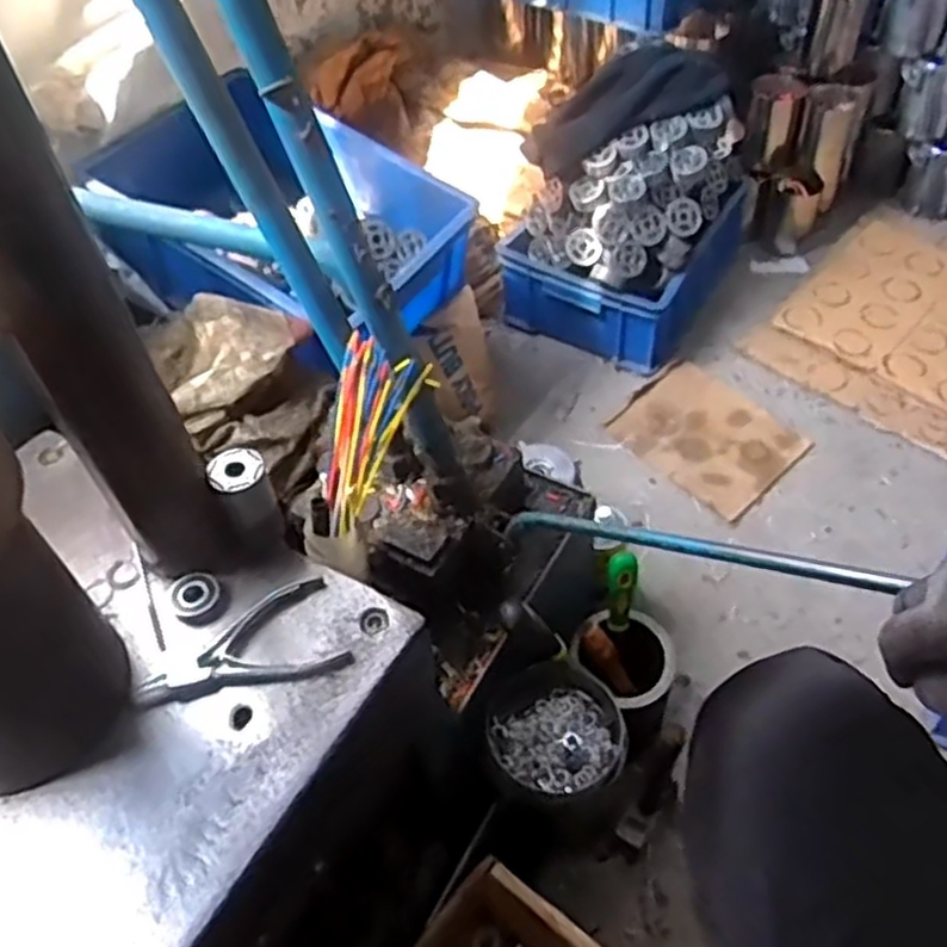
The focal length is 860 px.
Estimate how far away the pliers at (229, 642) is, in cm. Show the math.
Edge pixels: (135, 708), (322, 578)
Physical span parallel to the image plane ≈ 15.0 cm
Span in pixels = sqrt((322 - 135)^2 + (708 - 578)^2) = 228 px
Distance = focal length * physical span / span in pixels = 860 * 15.0 / 228 = 56.6 cm
